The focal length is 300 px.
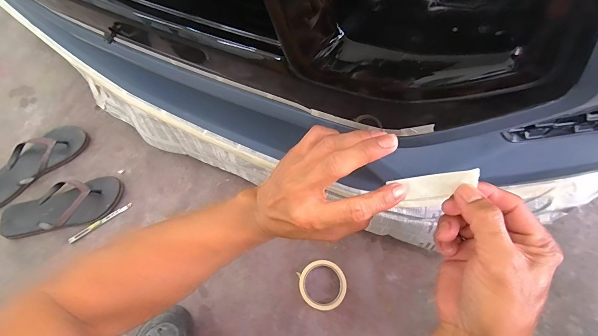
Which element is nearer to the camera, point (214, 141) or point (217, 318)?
point (214, 141)

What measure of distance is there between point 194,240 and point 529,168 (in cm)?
51.7

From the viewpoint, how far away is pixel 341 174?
0.227m

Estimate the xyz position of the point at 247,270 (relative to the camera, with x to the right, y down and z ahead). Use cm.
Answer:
(-11.3, 22.4, 65.7)

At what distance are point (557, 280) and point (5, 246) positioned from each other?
1232mm

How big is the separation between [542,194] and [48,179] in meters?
1.045

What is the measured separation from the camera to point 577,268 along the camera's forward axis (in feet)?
2.121

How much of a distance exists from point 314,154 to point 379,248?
0.495m

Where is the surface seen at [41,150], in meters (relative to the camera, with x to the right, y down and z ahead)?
(-0.626, -0.043, 0.731)

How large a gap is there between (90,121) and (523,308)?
958 millimetres

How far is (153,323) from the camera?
22.59 inches

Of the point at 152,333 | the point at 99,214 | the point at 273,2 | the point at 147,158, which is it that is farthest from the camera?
the point at 147,158

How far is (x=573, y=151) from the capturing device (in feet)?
1.586

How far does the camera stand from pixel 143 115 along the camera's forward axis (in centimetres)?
60.3

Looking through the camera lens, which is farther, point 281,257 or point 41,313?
point 281,257

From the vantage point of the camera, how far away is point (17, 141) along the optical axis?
78.1 centimetres

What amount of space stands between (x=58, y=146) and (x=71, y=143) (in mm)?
28

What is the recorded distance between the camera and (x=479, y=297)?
0.209 m

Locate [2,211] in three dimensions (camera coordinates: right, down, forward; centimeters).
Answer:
(-69.1, 10.2, 70.0)

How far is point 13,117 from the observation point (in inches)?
31.63

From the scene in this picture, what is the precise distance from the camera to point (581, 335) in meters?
0.590

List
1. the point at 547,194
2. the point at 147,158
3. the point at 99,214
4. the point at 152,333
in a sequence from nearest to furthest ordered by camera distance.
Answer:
1. the point at 547,194
2. the point at 152,333
3. the point at 99,214
4. the point at 147,158

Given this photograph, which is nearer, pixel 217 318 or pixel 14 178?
pixel 217 318
